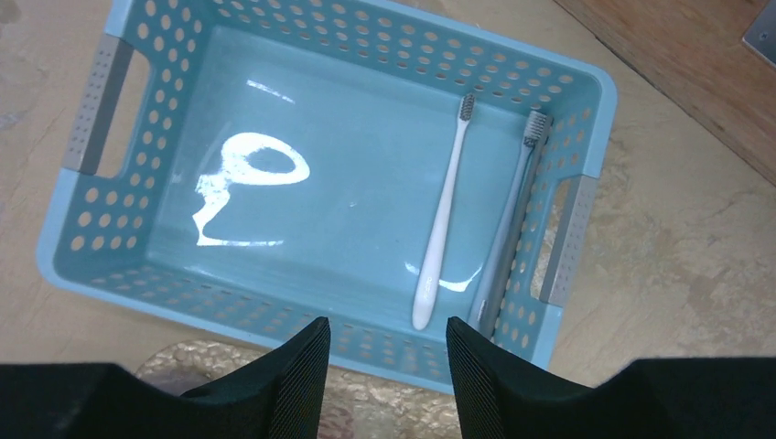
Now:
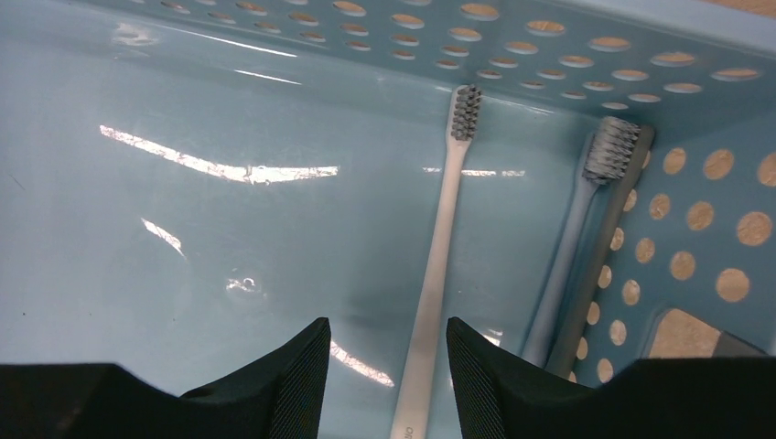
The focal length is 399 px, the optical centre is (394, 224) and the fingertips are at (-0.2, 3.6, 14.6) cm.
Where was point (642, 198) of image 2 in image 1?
[548, 147]
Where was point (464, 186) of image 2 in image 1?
[464, 145]
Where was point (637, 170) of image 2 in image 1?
[545, 136]
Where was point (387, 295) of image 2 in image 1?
[423, 203]
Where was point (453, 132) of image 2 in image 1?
[460, 116]
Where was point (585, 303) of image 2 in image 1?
[525, 203]
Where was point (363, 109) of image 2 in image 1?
[418, 104]
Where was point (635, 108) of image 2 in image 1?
[543, 107]
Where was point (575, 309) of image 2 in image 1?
[520, 207]
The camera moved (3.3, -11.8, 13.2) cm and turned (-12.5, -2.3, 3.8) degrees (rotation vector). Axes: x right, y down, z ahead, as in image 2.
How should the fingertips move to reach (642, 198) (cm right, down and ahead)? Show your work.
Same point in image 1: (548, 147)
Lens distortion: small
Without the rotation = (548, 147) rotated by (12.5, 2.3, -3.8) degrees = (570, 37)
Disparity in y = 37 - 198 = -161 px
Pixels from centre = 37 - 224 = -187 px
Depth = (focal length × move down - pixels from centre × move ahead) / disparity = (399 × (-11.8) - (-187) × 13.2) / (-161) = (-4708.2 - (-2468.4)) / (-161) = -2239.8 / (-161) = 13.9 cm
Right of the camera = (x - centre x) × depth / focal length = (642 - 394) × 13.9 / 399 = 8.6 cm
Down from the camera = (y - centre y) × depth / focal length = (198 - 224) × 13.9 / 399 = -0.9 cm
Offset = (right, down, depth) - fingertips = (8.6, -0.9, 13.9) - (-0.2, 3.6, 14.6) = (8.8, -4.5, -0.7) cm
Would the fingertips close on that exact spot? no
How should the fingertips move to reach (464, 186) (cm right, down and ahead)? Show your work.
Same point in image 1: (464, 145)
Lens distortion: small
Without the rotation = (464, 145) rotated by (12.5, 2.3, -3.8) degrees = (478, 42)
Disparity in y = 42 - 186 = -144 px
Pixels from centre = 42 - 224 = -182 px
Depth = (focal length × move down - pixels from centre × move ahead) / disparity = (399 × (-11.8) - (-182) × 13.2) / (-144) = (-4708.2 - (-2402.4)) / (-144) = -2305.8 / (-144) = 16.0 cm
Right of the camera = (x - centre x) × depth / focal length = (464 - 394) × 16.0 / 399 = 2.8 cm
Down from the camera = (y - centre y) × depth / focal length = (186 - 224) × 16.0 / 399 = -1.5 cm
Offset = (right, down, depth) - fingertips = (2.8, -1.5, 16.0) - (-0.2, 3.6, 14.6) = (3.0, -5.1, 1.4) cm
Would the fingertips close on that exact spot? no
